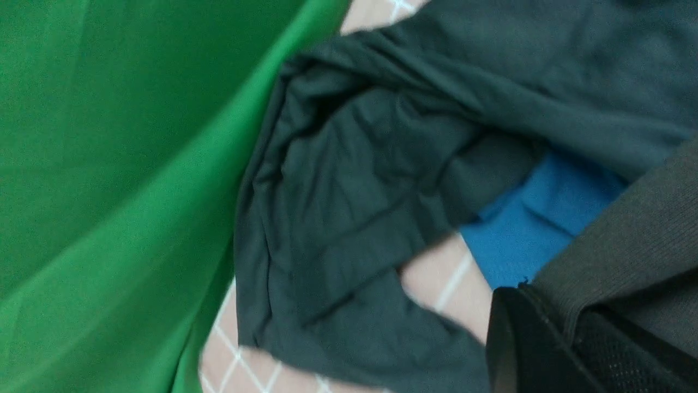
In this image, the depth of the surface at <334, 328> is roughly 303 mm.
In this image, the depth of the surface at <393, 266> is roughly 287 mm.
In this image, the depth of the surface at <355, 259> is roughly 291 mm.
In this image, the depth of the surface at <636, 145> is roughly 177 mm.
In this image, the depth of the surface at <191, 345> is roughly 406 mm.
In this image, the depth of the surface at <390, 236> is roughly 286 mm.
